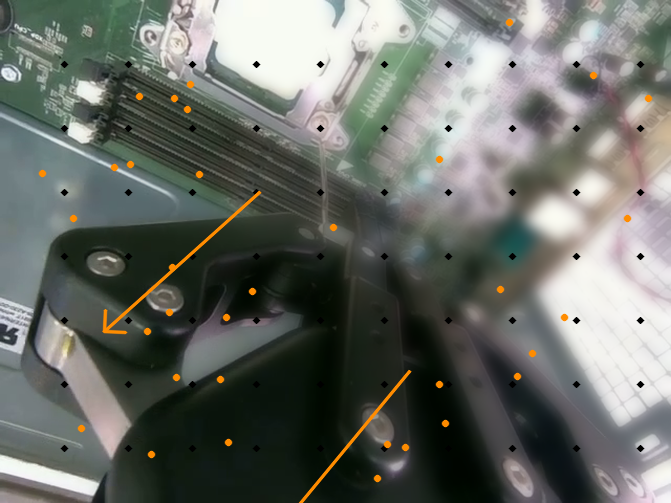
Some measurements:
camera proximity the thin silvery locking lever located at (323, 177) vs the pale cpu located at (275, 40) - the pale cpu
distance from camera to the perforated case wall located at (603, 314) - 6.5 inches
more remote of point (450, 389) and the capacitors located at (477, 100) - the capacitors located at (477, 100)
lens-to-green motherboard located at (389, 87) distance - 7.4 inches
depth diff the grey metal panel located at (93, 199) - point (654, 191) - 1.4 inches
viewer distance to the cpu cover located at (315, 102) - 7.4 inches
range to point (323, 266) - 4.4 inches
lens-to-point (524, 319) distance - 7.9 inches
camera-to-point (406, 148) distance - 8.0 inches
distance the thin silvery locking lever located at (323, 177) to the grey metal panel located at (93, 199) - 4.5 inches
